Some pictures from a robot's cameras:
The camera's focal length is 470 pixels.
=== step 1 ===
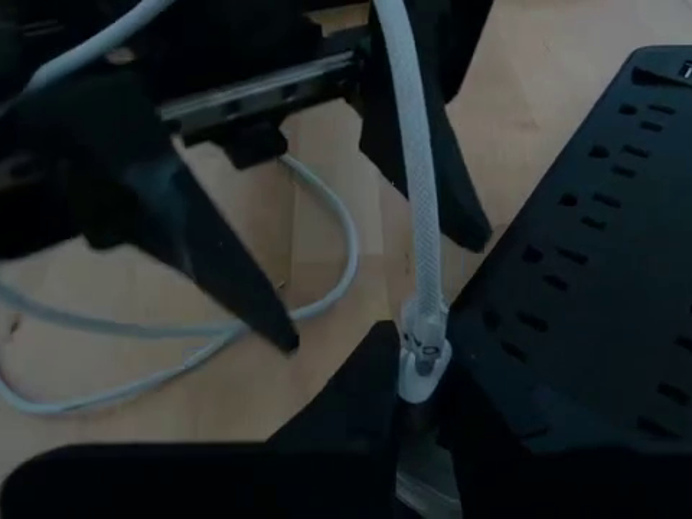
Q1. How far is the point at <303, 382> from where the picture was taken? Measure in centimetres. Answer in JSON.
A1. {"estimate_cm": 13.1}

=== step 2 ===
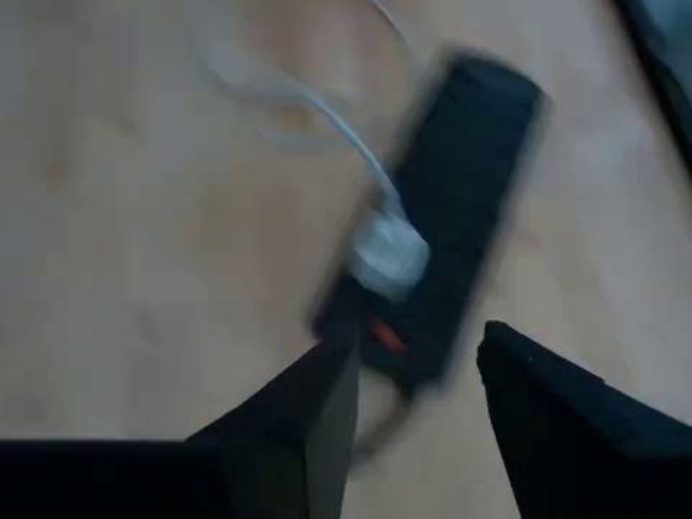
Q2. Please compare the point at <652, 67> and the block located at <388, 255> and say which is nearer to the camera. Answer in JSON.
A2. {"estimate": "block located at <388, 255>"}

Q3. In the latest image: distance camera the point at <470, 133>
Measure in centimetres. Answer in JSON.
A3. {"estimate_cm": 37.1}

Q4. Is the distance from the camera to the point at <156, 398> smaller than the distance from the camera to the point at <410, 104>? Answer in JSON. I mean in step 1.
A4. {"estimate": false}

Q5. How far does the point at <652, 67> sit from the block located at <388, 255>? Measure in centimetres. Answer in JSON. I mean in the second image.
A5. {"estimate_cm": 36.5}

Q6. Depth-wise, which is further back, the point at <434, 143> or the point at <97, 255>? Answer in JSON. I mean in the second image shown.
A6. {"estimate": "point at <434, 143>"}

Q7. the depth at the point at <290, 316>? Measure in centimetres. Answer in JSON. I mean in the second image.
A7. {"estimate_cm": 31.2}

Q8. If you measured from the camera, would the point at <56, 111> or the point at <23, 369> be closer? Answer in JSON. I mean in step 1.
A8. {"estimate": "point at <56, 111>"}

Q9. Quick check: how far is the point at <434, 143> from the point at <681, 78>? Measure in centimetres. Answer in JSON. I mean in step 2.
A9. {"estimate_cm": 28.8}

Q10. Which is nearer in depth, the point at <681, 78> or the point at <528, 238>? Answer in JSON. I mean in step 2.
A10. {"estimate": "point at <528, 238>"}

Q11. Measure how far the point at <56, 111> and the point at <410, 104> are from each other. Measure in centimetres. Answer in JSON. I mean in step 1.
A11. {"estimate_cm": 6.7}

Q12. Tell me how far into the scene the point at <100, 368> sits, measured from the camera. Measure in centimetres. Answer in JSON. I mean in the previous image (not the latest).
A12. {"estimate_cm": 14.1}

